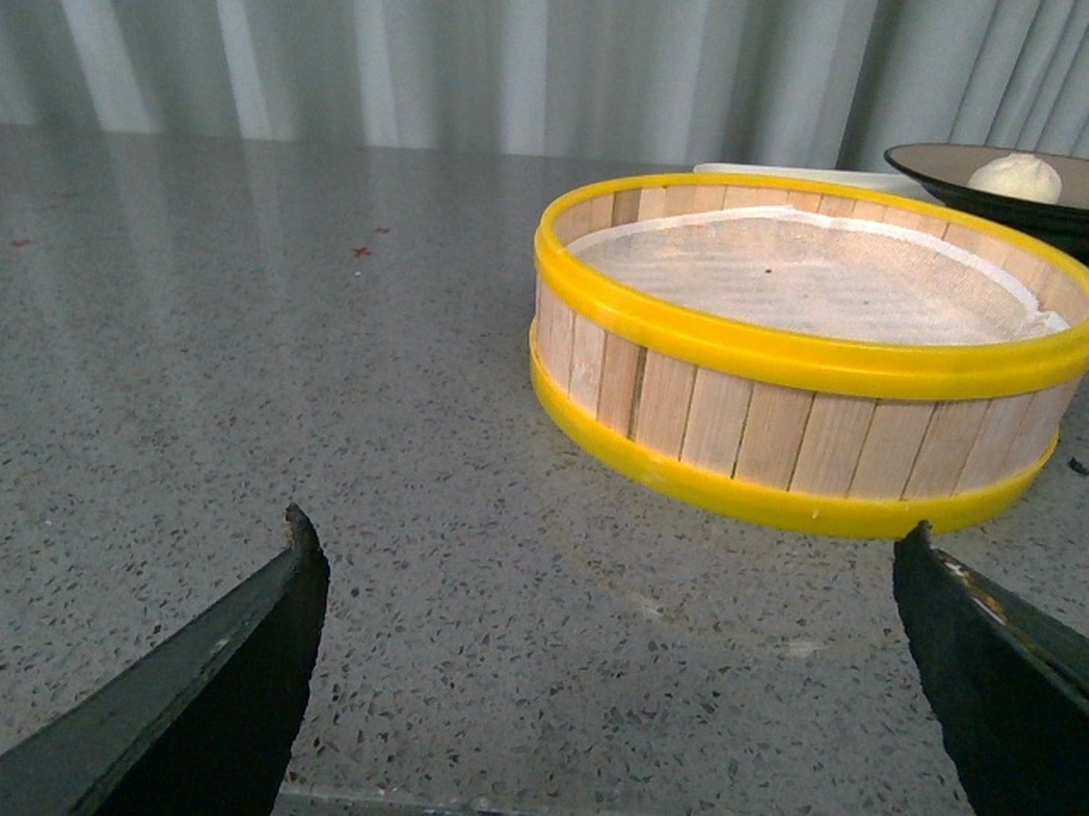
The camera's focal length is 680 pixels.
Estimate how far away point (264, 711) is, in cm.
8.0
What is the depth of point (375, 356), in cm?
31.6
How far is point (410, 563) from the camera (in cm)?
20.2
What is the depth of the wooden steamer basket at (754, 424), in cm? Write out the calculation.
Real span ≈ 18.1 cm
Edges: (537, 314), (1070, 396)
Span in the image = √((1070 − 537)² + (396 − 314)²) = 539 px
Distance from the camera = focal length × real span / span in the image = 680 × 18.1 / 539 = 22.8 cm
